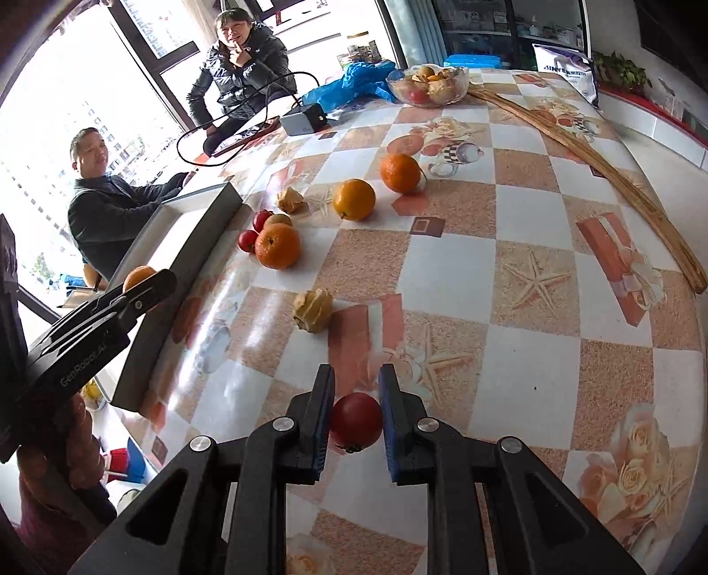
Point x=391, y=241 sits 20 cm from the camera.
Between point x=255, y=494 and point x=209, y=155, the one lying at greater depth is point x=209, y=155.
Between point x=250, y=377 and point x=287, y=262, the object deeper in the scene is point x=287, y=262.
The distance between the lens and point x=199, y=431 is 17 cm.
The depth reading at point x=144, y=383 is 21 cm.
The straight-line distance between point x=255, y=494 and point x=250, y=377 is 15 cm.
